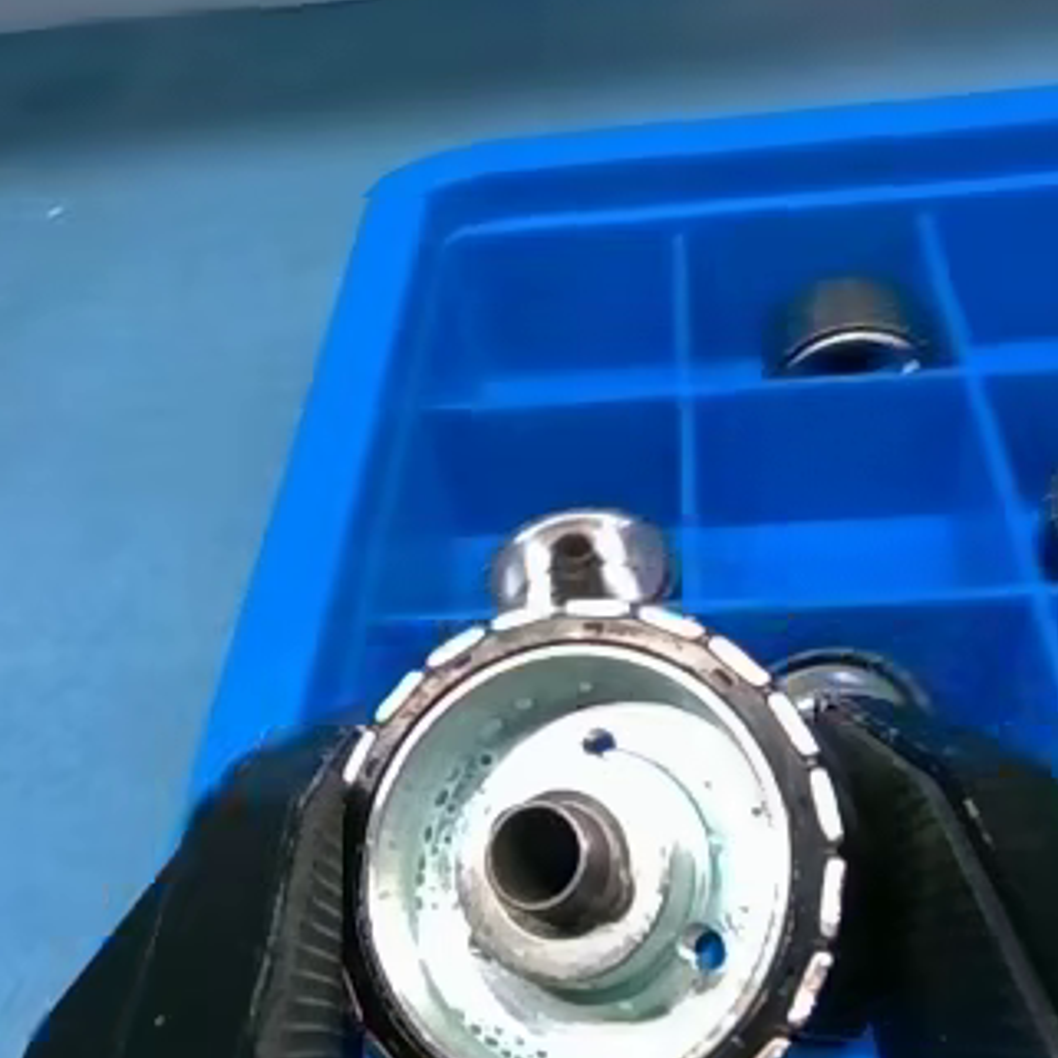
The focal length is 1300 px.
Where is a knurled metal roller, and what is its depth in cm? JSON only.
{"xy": [588, 878], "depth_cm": 8.2}
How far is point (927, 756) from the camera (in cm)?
8.1
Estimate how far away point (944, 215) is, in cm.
24.9
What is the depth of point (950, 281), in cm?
25.1
